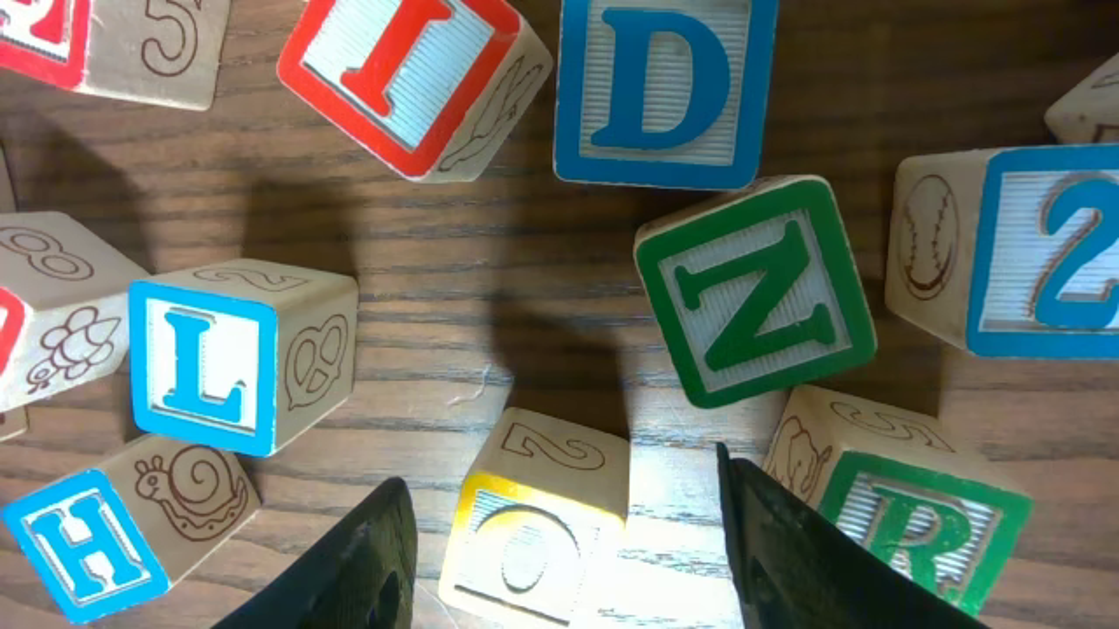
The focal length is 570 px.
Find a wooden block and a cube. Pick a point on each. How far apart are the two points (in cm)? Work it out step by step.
Wooden block: pixel (123, 525), depth ≈ 11.5 cm
Cube: pixel (242, 322), depth ≈ 10.0 cm
Gap across the image ≈ 5.3 cm
Depth gap = 11.5 − 10.0 = 1.5 cm
Straight-line distance = √(gap across the image² + depth gap²) = √(5.3² + 1.5²) = 5.5 cm
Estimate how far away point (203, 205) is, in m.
0.129
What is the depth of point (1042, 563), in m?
0.119
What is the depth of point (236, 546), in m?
0.149
